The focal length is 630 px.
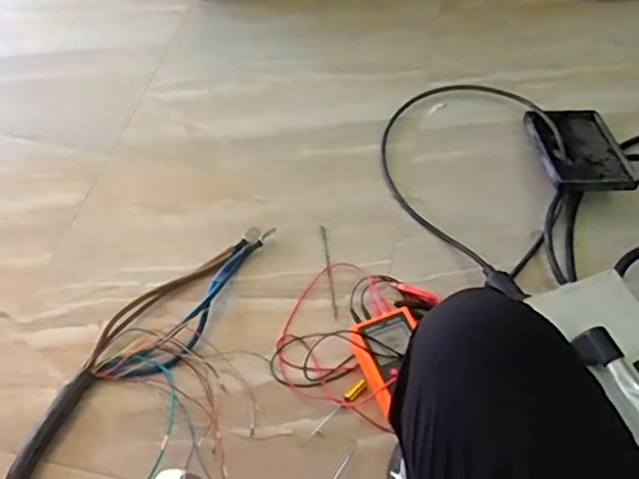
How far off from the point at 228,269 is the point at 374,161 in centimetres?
38.8

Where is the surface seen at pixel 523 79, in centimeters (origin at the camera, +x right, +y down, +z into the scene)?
(49.3, -38.5, 154.3)

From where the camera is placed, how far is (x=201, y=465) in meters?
0.943

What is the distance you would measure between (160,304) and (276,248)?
23.5cm

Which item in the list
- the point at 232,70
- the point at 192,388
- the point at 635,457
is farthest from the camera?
the point at 232,70

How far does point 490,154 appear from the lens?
4.473ft

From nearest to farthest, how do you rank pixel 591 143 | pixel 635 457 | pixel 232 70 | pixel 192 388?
pixel 635 457 < pixel 192 388 < pixel 591 143 < pixel 232 70

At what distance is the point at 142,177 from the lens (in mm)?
1266

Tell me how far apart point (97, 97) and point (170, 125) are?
0.854ft

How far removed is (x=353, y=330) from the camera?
1.015m

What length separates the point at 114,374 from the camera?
1023mm

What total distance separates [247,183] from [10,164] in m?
0.486

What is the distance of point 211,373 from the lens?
103.4cm

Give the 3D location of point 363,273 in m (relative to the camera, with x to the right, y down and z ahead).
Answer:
(0.080, 0.064, 1.152)

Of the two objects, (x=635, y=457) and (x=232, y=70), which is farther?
(x=232, y=70)

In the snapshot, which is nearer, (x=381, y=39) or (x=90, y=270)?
(x=90, y=270)

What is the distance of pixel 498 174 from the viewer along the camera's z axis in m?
1.334

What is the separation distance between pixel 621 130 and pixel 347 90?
2.088 feet

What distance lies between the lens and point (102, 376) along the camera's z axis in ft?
3.337

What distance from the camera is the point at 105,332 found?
1.072 m

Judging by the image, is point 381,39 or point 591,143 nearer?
point 591,143

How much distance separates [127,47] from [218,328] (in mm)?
871

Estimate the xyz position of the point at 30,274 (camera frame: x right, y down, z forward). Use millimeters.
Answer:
(-524, 65, 1157)
